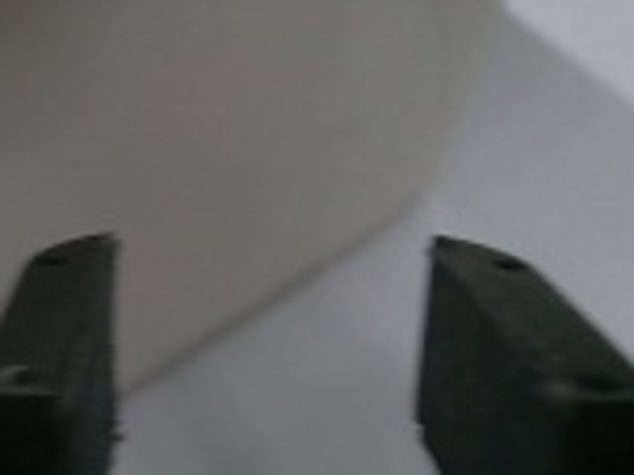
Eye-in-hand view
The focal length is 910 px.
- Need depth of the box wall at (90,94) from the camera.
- 11.5 centimeters
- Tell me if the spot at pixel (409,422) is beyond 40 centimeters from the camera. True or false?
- False
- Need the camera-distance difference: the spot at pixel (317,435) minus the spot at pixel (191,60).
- 5.7 centimeters
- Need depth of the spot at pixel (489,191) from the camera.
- 22.0 centimeters
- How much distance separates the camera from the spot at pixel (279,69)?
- 14.1 centimeters
